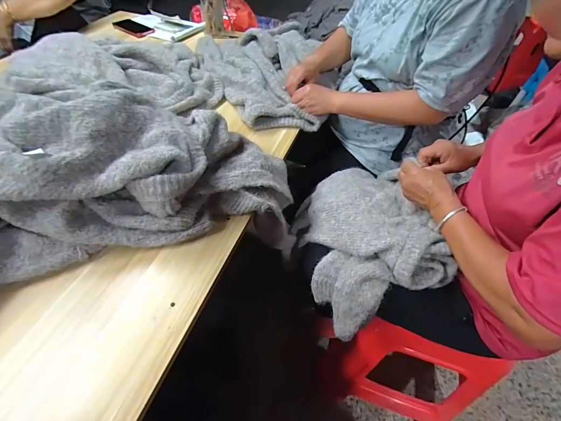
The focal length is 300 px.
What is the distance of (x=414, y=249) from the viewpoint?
50.9 centimetres

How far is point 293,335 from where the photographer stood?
1039 mm

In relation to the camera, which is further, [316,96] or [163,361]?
[316,96]

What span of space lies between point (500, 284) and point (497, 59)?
477 mm

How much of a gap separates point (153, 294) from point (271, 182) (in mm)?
281

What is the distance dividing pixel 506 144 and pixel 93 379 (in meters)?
0.691

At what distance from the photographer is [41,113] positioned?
0.443 meters

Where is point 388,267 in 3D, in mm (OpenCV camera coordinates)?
(192, 101, 541)

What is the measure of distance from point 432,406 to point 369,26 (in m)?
1.015

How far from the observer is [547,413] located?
962mm

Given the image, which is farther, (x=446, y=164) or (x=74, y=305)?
(x=446, y=164)

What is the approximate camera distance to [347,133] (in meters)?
0.861

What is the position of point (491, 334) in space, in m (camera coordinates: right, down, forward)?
(0.367, 0.216, 0.528)

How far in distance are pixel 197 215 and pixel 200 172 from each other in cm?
7.1

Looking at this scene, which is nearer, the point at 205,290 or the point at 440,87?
the point at 205,290

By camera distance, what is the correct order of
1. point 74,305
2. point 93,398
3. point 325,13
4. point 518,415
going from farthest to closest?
point 325,13, point 518,415, point 74,305, point 93,398

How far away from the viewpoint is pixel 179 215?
0.501 metres

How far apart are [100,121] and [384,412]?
42.99 inches

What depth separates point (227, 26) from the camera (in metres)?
1.226

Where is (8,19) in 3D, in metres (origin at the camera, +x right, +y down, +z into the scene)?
(-0.904, -0.635, 1.011)

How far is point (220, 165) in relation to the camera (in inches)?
22.28

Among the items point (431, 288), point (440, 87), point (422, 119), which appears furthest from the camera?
point (422, 119)

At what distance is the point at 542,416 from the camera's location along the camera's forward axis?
0.955 metres
